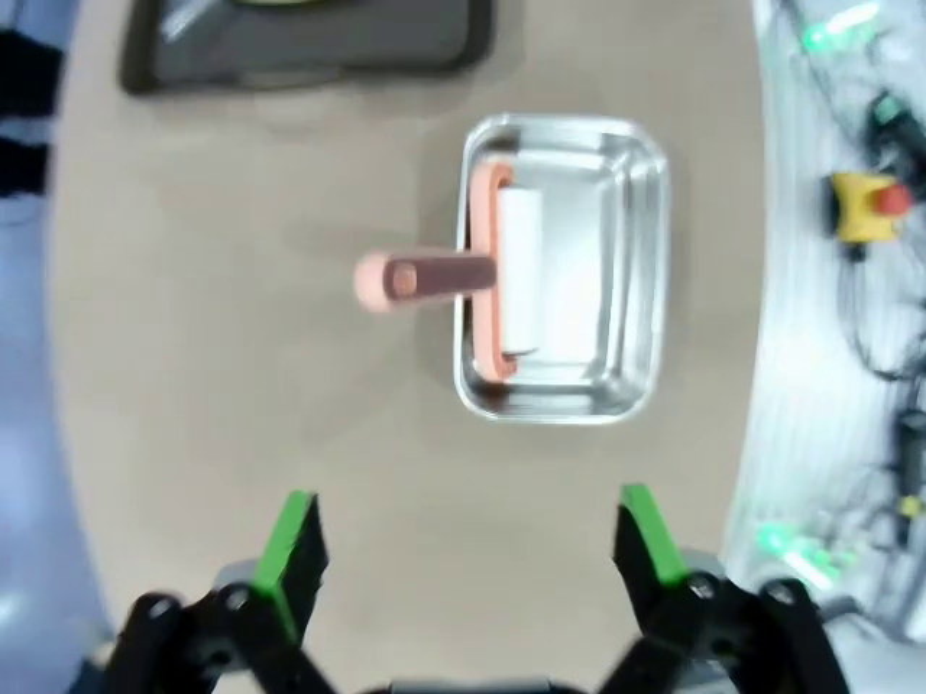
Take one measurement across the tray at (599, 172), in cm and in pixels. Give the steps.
True span ≈ 19.0 cm
Opposite edges: (555, 422), (570, 116)
Span in the image = √((570 - 555)² + (422 - 116)²) = 306 px
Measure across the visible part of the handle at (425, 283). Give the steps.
True span ≈ 2.2 cm
Opposite edges: (425, 253), (426, 303)
Span in the image = √((426 - 425)² + (303 - 253)²) = 50 px
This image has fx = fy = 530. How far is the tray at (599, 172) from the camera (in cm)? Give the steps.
Distance = focal length × true span / span in the image = 530 × 19.0 / 306 = 32.9 cm
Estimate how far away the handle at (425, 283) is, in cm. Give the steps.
Distance = focal length × true span / span in the image = 530 × 2.2 / 50 = 23.3 cm
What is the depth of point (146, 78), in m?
0.319
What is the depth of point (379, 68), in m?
0.331
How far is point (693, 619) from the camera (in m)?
0.084
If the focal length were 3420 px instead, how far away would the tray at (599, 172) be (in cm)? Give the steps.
Distance = focal length × true span / span in the image = 3420 × 19.0 / 306 = 212.4 cm
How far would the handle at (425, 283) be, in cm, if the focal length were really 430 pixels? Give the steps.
Distance = focal length × true span / span in the image = 430 × 2.2 / 50 = 18.9 cm
